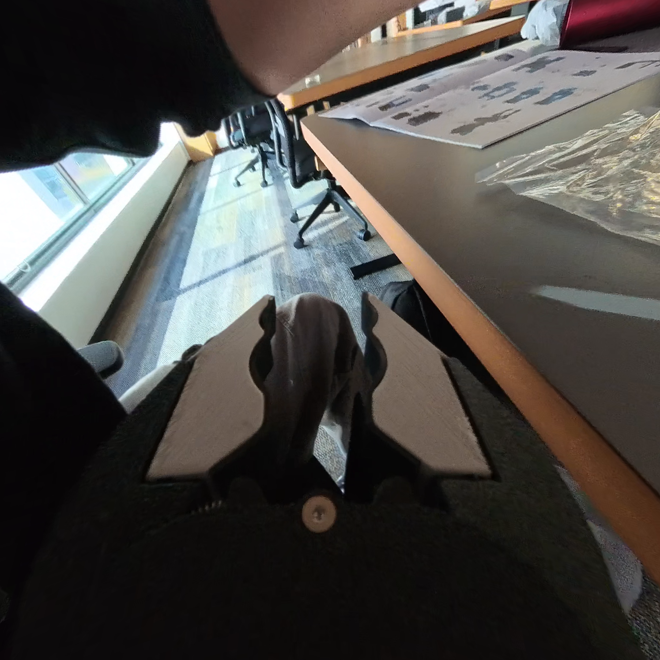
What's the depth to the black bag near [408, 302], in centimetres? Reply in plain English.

The camera is separated from the black bag near [408, 302] by 64.1 cm.

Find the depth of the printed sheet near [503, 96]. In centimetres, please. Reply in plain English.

Looking through the camera, the printed sheet near [503, 96] is about 36.3 cm away.

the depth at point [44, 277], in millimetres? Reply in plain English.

From where the picture was taken, point [44, 277] is about 1498 mm away.

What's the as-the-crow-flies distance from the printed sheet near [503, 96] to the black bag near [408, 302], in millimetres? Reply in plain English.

A straight line from the printed sheet near [503, 96] to the black bag near [408, 302] would be 361 mm long.

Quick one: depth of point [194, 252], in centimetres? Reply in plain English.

From the viewpoint of this photo, point [194, 252] is 208.2 cm away.

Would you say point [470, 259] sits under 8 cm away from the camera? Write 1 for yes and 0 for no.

0

